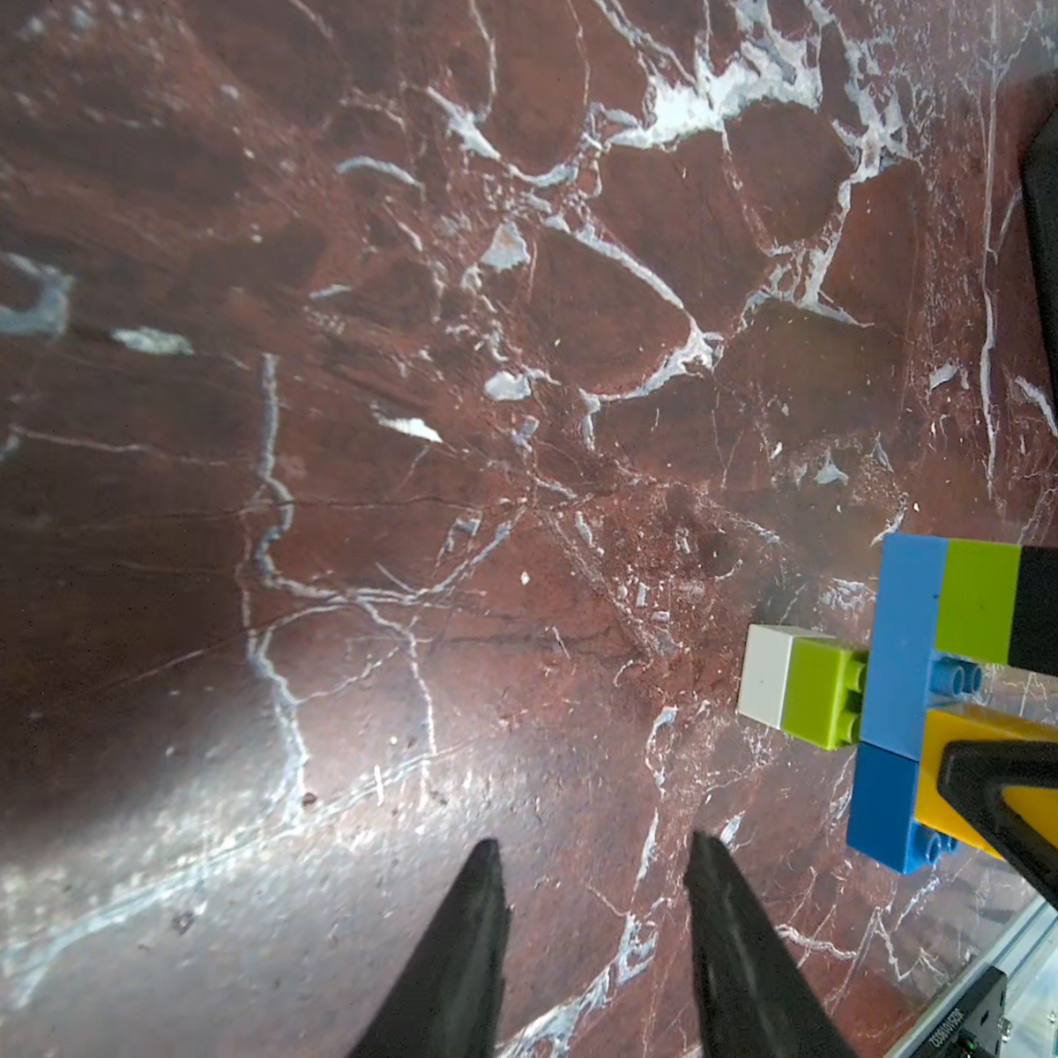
Range to the lime-green brick near 982,567? Say it as you would aloud. Answer: one hundred seventy-three millimetres
From the image, estimate how long the lime-green brick near 982,567 really is. Say it as you would aloud. Answer: thirty-two millimetres
